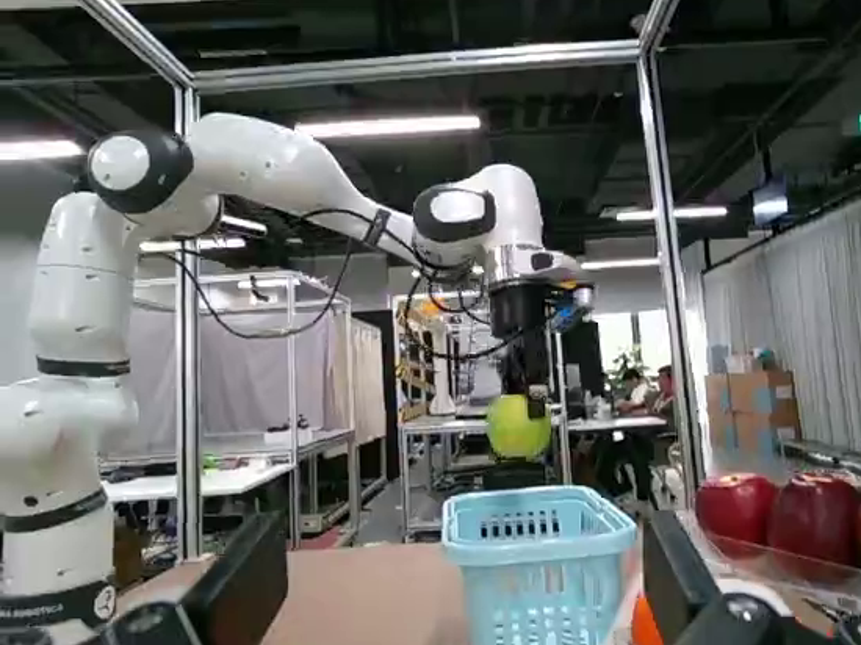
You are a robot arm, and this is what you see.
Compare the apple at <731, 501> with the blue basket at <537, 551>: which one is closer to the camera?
apple

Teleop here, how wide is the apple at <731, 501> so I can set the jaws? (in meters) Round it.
0.07

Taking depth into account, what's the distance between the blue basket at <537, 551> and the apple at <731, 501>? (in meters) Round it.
0.22

